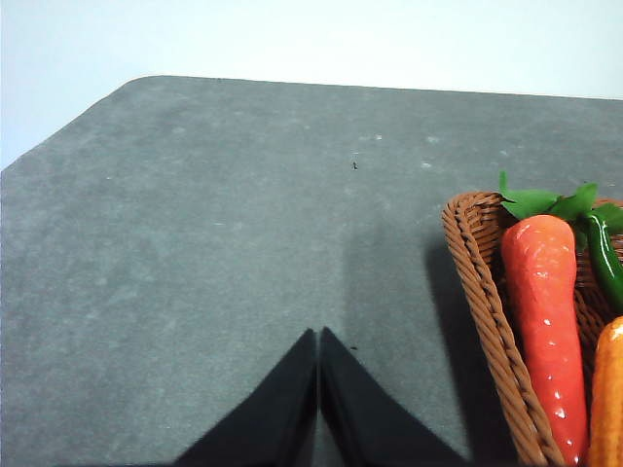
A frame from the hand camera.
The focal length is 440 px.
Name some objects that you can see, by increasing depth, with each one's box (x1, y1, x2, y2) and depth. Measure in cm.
red toy vegetable: [501, 215, 588, 465]; 25.5 cm
green chili pepper: [581, 210, 623, 314]; 27.8 cm
brown wicker basket: [442, 192, 615, 465]; 29.9 cm

